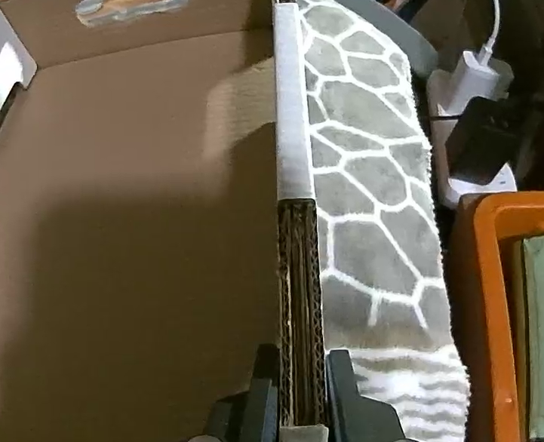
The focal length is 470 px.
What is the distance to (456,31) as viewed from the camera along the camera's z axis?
520 mm

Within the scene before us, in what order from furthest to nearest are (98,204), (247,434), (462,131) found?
1. (462,131)
2. (98,204)
3. (247,434)

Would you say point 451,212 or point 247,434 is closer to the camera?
point 247,434

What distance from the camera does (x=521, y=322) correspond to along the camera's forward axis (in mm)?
228

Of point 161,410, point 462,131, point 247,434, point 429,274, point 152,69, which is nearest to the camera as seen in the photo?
point 247,434

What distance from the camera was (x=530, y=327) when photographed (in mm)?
222

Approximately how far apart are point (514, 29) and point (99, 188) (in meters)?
0.385

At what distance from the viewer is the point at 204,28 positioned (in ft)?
0.828

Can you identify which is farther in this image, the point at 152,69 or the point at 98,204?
the point at 152,69

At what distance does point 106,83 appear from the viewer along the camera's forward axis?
0.812ft

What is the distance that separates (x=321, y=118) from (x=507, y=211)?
0.429ft

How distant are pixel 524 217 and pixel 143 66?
9.55 inches

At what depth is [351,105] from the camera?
224mm

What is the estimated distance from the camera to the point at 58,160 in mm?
220

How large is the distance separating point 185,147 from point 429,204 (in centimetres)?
11.4

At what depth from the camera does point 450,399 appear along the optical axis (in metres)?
0.152

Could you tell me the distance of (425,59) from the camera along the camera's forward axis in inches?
19.02

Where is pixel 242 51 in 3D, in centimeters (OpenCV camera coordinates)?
(-1.7, -9.3, 24.3)

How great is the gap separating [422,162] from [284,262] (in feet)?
0.401

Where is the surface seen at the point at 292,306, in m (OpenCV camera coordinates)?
(0.005, 0.021, 0.110)

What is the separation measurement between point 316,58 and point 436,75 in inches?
10.70

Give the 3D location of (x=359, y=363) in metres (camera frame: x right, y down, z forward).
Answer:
(0.030, 0.049, 0.154)

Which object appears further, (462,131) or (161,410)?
(462,131)
